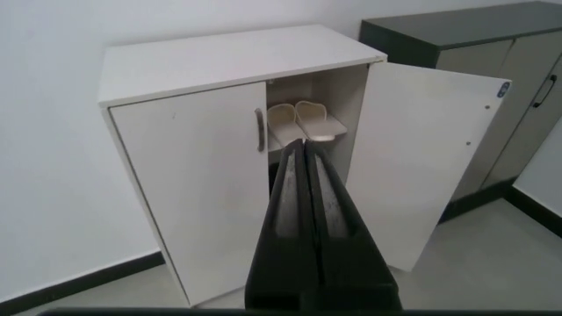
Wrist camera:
[request] Work out how much farther the spot at pixel column 432, row 247 lies from the camera than the spot at pixel column 133, row 255 does. Use millimeters.
[reply] about 207 millimeters
[request] Work out how much farther the spot at pixel column 154, row 290 lies from the camera than the white slippers at column 307, row 121 does. Use millimeters.
[reply] about 253 millimeters
[request] Work out how much farther the spot at pixel column 278, row 92 lies from the camera than the spot at pixel column 190, row 204 does. Use millimeters.
[reply] about 270 millimeters
[request] Work out how much farther the spot at pixel column 32, row 68 lies from the camera than the spot at pixel column 158, row 129 does. Use millimeters.
[reply] about 134 millimeters
[request] dist the white slippers at column 307, row 121 to the spot at pixel column 154, row 290? Use millimeters.
[reply] about 793 millimeters
[request] Taking depth into account, what's the distance between the spot at pixel column 133, row 255 and the spot at pixel column 32, row 68? Use millimeters.
[reply] about 664 millimeters
